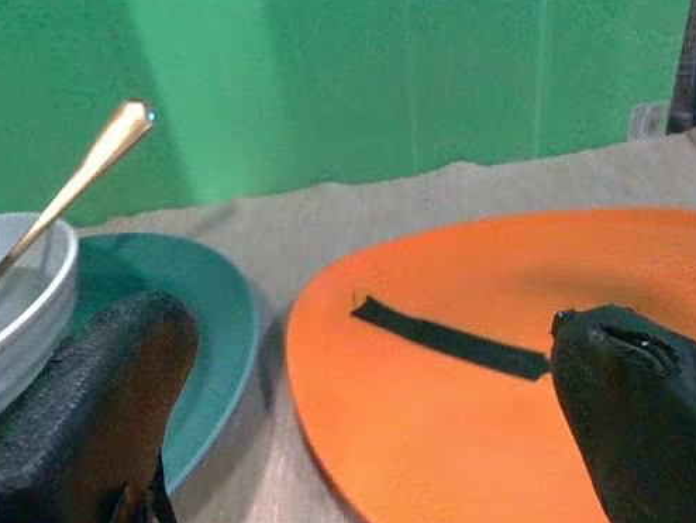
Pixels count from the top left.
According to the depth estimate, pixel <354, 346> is 24 cm from the camera.
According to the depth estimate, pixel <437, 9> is 33 cm from the camera.
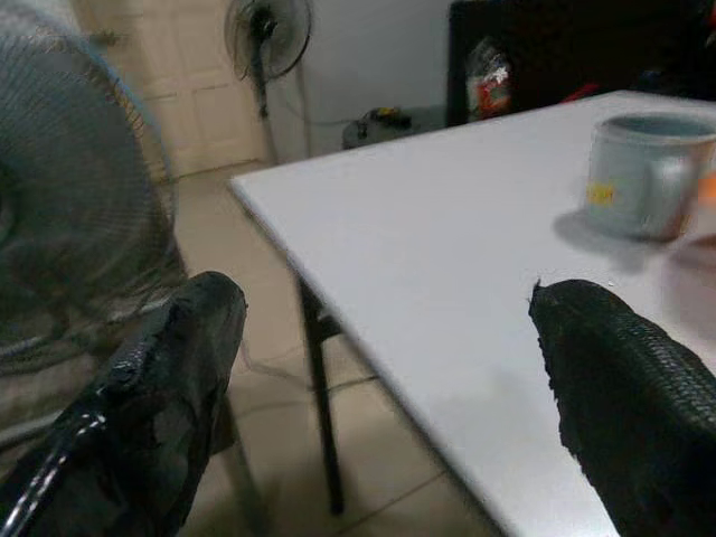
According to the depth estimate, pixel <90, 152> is 54 cm from the camera.
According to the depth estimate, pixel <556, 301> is 9 cm from the camera.
